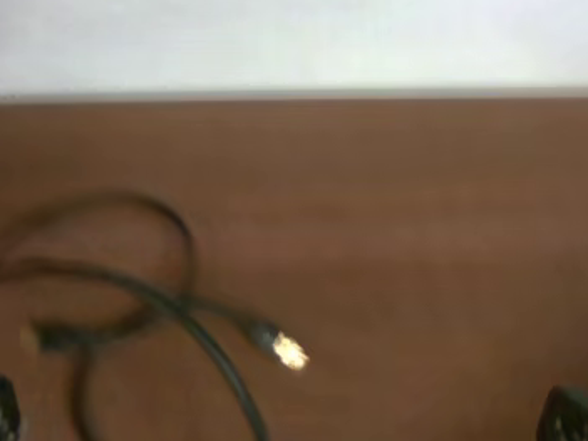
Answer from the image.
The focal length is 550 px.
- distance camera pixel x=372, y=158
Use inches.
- I'd estimate 16.5 inches.
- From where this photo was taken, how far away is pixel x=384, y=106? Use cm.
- The depth is 44.4 centimeters.
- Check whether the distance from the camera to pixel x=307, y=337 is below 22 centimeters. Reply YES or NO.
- NO
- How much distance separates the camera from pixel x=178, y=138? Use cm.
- It's roughly 41.7 centimeters from the lens.
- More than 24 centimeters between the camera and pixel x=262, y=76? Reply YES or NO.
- YES
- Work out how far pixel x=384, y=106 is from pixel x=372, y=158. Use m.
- I get 0.053 meters.
